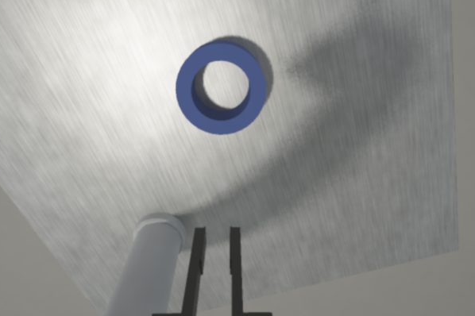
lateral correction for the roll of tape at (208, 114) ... left
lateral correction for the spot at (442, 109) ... right
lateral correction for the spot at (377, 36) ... right
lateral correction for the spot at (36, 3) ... left
